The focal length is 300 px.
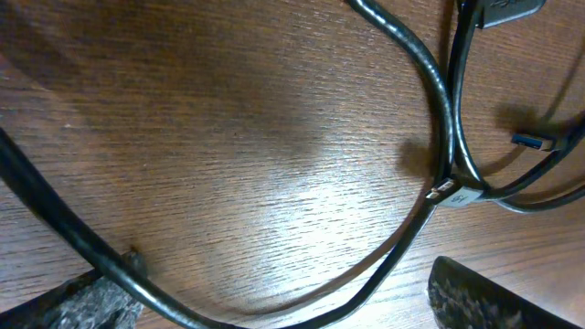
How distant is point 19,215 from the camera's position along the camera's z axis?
0.258 feet

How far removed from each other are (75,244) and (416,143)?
125 mm

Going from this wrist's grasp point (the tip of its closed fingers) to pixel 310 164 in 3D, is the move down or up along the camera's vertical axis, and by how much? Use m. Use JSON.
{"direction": "up", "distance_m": 0.034}

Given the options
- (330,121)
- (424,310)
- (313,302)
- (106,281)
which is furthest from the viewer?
(424,310)

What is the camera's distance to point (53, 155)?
0.251ft

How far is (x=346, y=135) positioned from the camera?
0.111 metres

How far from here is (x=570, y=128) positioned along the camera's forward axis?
0.170 meters

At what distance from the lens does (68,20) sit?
0.222ft

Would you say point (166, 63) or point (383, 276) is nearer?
point (166, 63)

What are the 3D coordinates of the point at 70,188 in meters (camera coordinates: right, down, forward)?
(-0.061, 0.006, 0.081)

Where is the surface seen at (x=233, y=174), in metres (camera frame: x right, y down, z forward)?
(-0.020, 0.003, 0.099)

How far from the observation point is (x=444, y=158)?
0.133 m

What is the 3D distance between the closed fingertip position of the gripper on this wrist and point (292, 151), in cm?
4.0

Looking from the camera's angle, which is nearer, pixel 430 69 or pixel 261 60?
pixel 261 60

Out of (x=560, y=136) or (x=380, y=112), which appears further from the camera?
(x=560, y=136)

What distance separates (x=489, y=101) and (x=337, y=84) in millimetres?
81

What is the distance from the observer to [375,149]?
0.118 m

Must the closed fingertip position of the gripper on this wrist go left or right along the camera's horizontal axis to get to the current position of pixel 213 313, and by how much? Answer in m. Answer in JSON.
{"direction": "left", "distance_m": 0.031}

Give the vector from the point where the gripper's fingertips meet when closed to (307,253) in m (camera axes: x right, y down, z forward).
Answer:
(0.007, 0.004, 0.030)

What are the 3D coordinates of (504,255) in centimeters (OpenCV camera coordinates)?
(14.2, 6.1, 19.7)

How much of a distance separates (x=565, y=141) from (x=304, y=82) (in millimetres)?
162

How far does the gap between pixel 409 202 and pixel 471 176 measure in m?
0.033

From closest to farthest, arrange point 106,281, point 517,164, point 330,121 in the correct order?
point 106,281, point 330,121, point 517,164

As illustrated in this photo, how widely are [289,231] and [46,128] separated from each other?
0.270ft

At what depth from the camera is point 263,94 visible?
3.63 inches

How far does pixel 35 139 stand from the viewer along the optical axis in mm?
74

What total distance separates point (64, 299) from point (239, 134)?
0.193 feet
